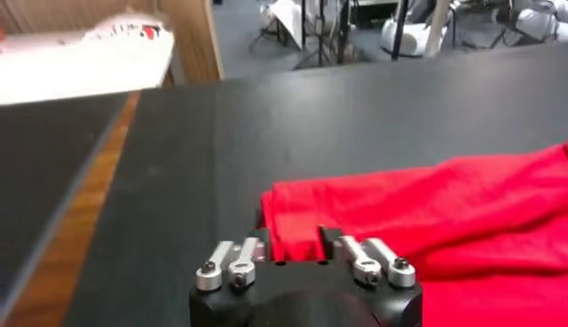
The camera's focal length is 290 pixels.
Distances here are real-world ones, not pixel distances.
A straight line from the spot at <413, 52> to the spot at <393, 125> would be 262.9 cm long.
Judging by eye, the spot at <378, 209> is 28.9 cm from the camera.
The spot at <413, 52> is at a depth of 266.7 cm.
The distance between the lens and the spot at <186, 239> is 29.5 cm.
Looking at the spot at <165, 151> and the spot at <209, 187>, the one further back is the spot at <165, 151>.
